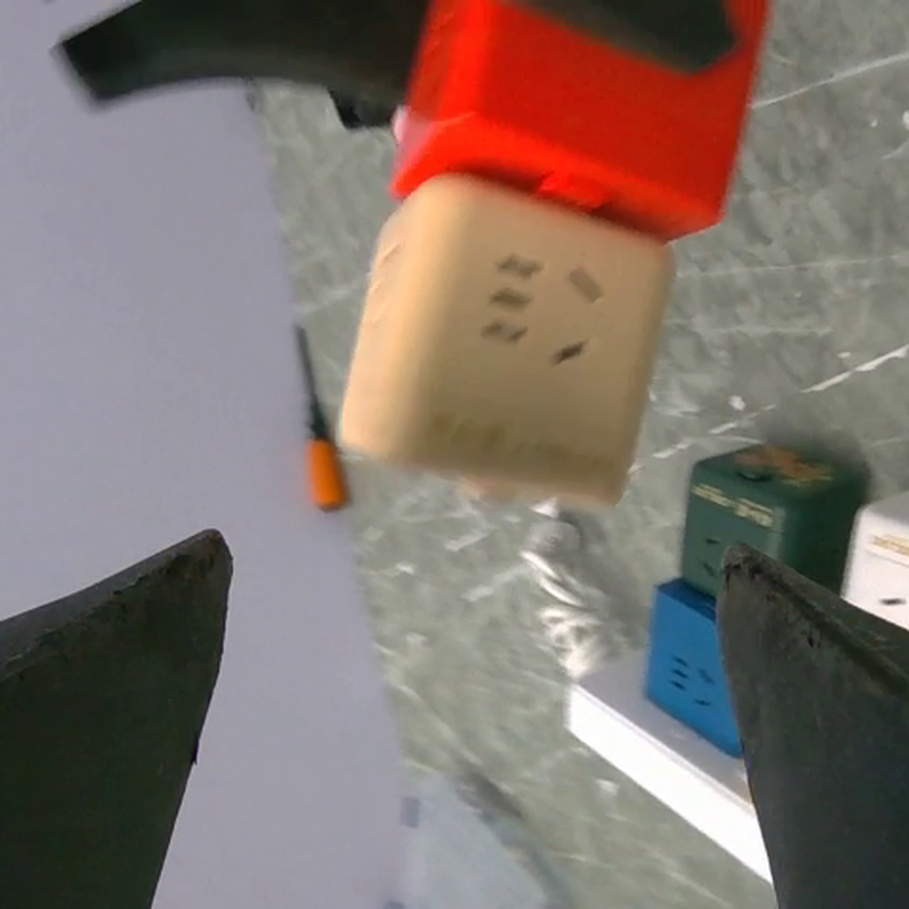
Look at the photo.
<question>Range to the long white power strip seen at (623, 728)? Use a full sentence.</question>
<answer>In this image, the depth of the long white power strip seen at (623, 728) is roughly 37.4 centimeters.</answer>
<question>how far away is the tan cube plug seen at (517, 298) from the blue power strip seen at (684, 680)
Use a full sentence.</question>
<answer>In the real scene, the blue power strip seen at (684, 680) and the tan cube plug seen at (517, 298) are separated by 25.6 centimeters, point to point.</answer>
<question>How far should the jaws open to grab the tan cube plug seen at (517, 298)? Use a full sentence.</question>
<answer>Edge to edge, the tan cube plug seen at (517, 298) spans 5.9 centimeters.</answer>
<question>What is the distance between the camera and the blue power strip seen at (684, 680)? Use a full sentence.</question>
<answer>Seen from the camera, the blue power strip seen at (684, 680) lies at a depth of 36.4 centimeters.</answer>
